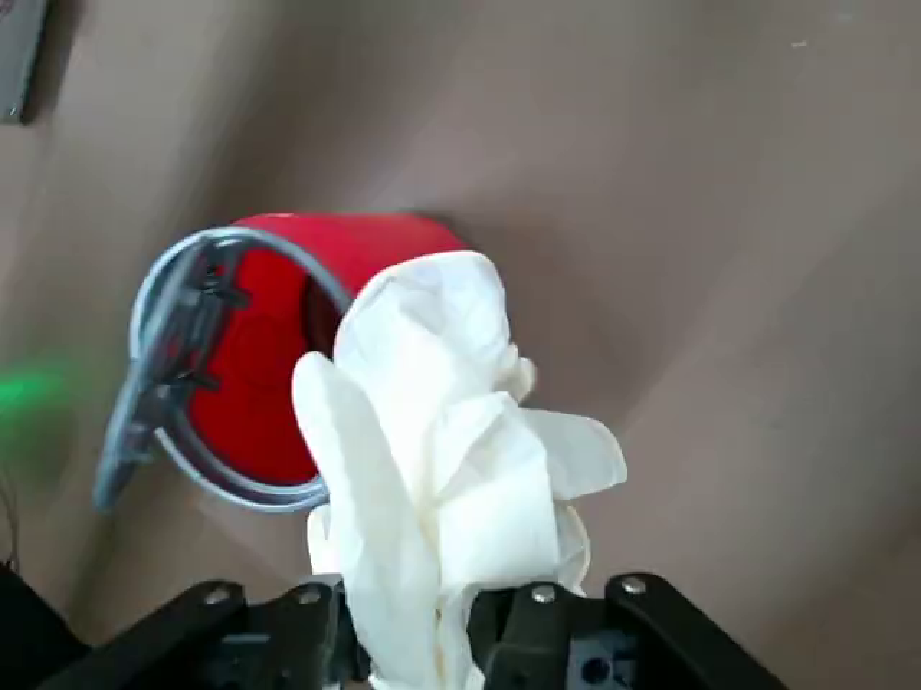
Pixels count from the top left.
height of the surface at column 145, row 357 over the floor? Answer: ~228 millimeters
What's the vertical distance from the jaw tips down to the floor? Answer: ~319 millimeters
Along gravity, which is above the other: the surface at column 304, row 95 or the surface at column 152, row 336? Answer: the surface at column 152, row 336
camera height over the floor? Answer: ~448 millimeters
